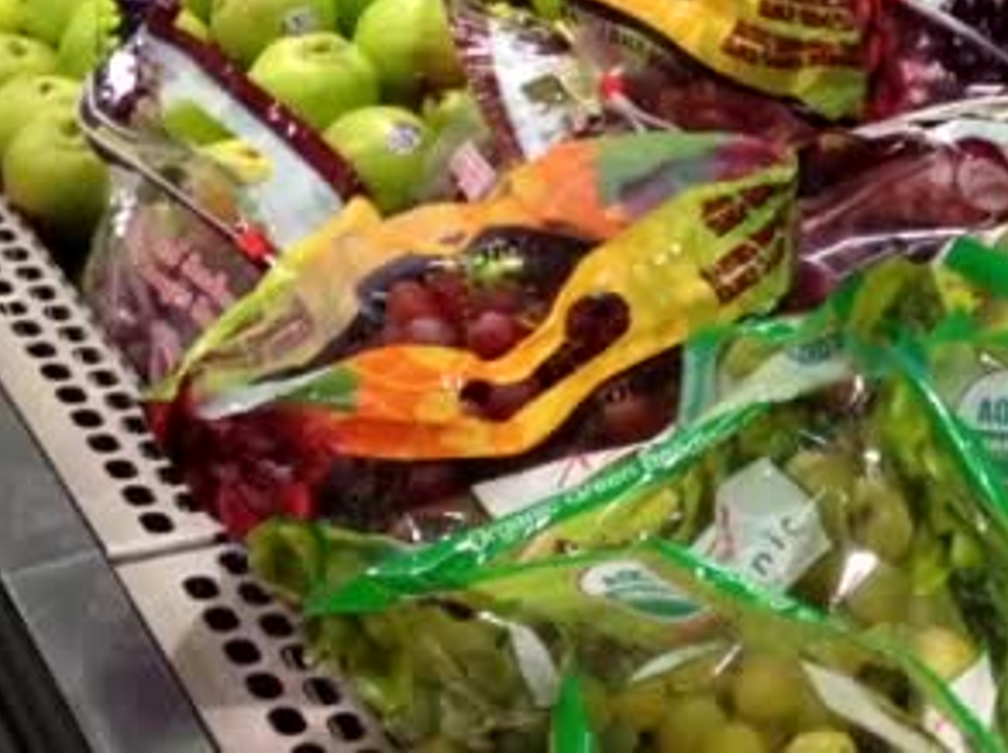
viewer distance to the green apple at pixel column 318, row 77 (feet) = 5.8
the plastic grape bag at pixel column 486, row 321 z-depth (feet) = 4.6
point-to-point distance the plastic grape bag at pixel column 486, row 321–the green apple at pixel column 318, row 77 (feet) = 1.3
